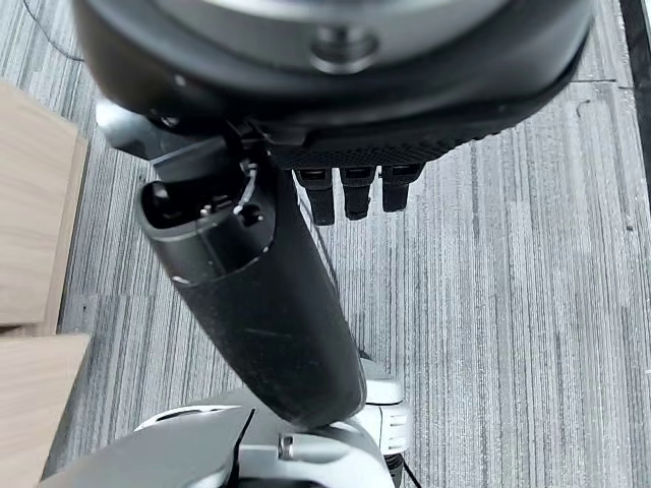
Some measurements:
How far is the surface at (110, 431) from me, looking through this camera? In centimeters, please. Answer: about 58.8 centimeters
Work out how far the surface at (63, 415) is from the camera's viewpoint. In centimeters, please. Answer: about 60.2 centimeters
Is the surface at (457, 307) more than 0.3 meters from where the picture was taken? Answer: yes
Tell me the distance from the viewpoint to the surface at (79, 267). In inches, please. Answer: about 25.6 inches
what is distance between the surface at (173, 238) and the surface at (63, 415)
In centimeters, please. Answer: about 79.1 centimeters
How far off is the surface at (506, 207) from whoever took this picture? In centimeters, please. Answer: about 62.1 centimeters
